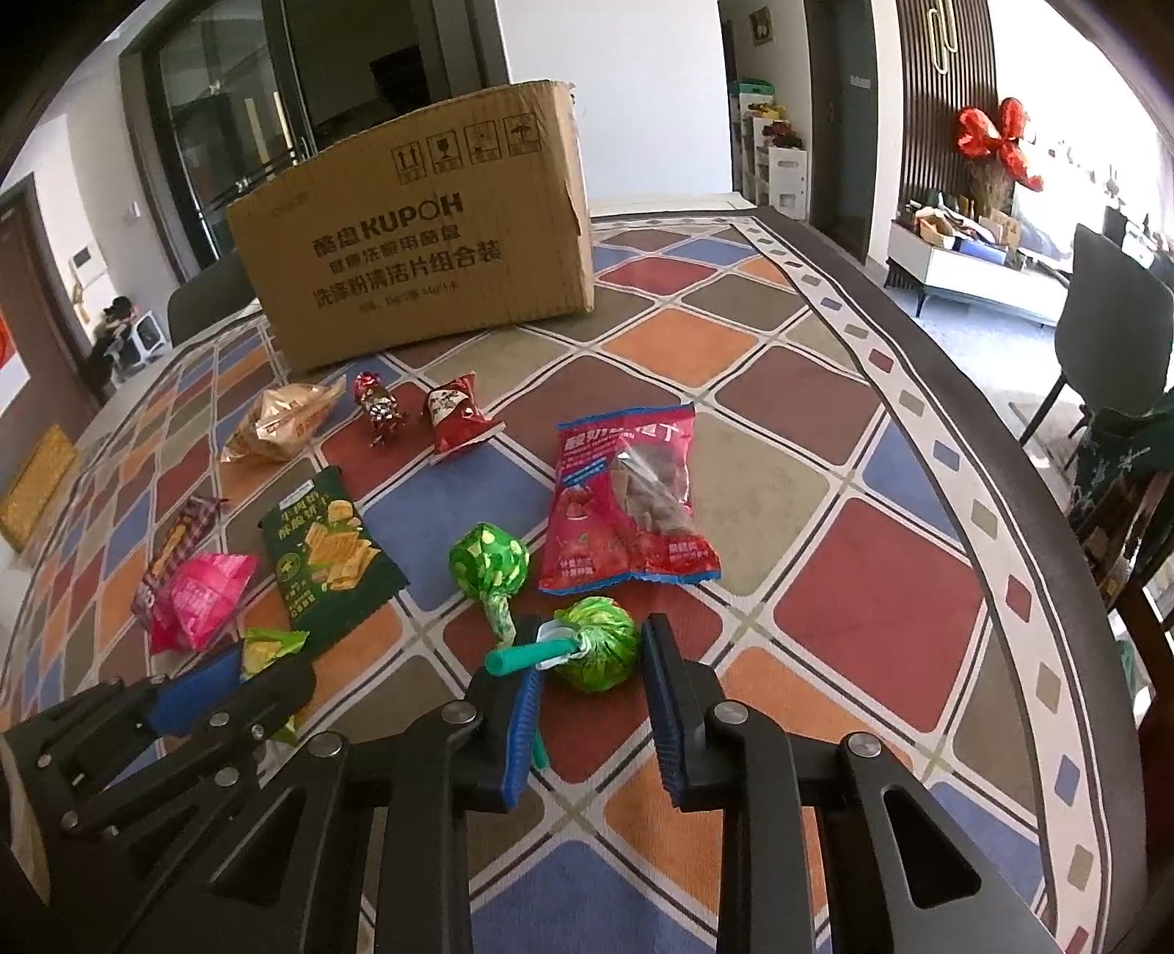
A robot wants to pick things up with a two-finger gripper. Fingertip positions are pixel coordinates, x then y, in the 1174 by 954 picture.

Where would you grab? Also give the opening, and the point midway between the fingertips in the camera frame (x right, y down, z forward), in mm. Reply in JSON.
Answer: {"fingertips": [[351, 431], [412, 393]], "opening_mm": 39, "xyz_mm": [-115, -51, 223]}

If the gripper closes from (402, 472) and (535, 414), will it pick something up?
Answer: Yes

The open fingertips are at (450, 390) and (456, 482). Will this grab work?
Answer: Yes

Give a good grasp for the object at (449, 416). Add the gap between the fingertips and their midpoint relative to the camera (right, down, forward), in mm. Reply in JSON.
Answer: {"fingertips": [[417, 443], [504, 404]], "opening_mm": 45, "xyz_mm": [-62, -38, 203]}

